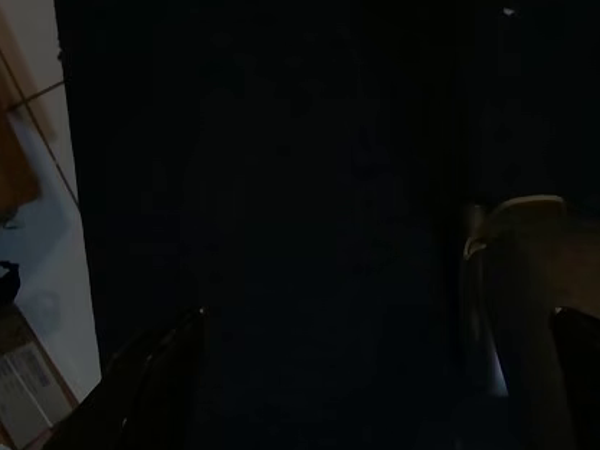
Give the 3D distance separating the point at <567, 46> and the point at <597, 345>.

56.0 cm

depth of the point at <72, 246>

71.5 cm

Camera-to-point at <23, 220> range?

71.9 cm

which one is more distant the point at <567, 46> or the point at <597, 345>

the point at <567, 46>

